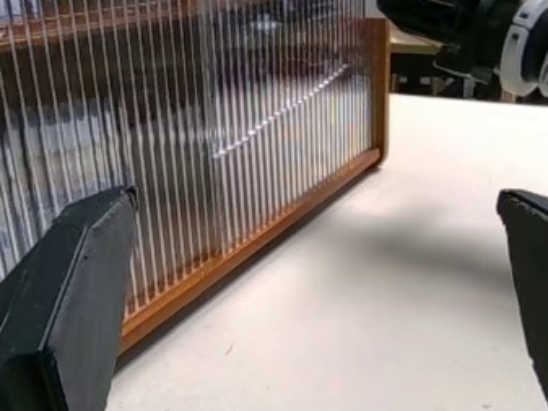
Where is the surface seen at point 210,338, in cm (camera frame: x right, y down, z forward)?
(-3.3, 6.9, 33.5)

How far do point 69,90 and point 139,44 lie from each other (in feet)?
0.153

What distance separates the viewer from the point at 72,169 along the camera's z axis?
281mm

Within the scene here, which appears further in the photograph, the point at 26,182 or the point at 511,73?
the point at 511,73

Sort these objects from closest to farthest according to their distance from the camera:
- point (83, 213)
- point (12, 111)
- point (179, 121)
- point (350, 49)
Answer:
point (83, 213), point (12, 111), point (179, 121), point (350, 49)

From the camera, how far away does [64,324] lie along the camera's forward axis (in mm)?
72

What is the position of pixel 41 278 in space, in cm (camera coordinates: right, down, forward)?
(-2.8, 0.9, 7.7)

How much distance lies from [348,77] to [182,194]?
18.6 cm

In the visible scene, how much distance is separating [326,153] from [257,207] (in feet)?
0.277

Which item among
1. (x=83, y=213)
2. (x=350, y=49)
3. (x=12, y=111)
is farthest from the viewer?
(x=350, y=49)

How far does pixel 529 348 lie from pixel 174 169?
0.254 m

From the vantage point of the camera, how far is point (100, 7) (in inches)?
11.04

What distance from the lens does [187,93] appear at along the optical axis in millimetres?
333

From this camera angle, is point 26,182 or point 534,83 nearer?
point 26,182

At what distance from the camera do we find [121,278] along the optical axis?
0.329ft

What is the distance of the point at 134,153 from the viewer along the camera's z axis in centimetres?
31.0

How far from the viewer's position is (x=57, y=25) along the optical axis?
0.264 m

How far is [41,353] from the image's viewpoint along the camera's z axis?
68mm

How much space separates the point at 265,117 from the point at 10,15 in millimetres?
176

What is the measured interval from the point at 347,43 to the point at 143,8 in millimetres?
196

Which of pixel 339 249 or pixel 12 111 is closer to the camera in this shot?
pixel 12 111

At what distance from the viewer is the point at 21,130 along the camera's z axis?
25.7 cm

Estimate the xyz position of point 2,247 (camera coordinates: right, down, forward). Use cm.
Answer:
(-10.7, 1.7, 25.3)
